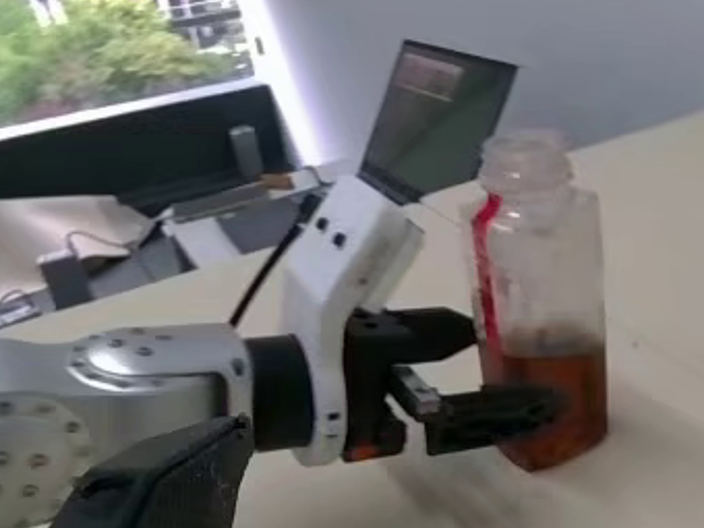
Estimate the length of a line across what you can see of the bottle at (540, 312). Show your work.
True size: about 15.6 cm
Edge pixels: (523, 134), (556, 464)
Size in pixels = sqrt((556 - 523)^2 + (464 - 134)^2) = 332 px
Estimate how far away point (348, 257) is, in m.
0.318
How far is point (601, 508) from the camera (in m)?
0.373
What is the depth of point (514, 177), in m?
0.334
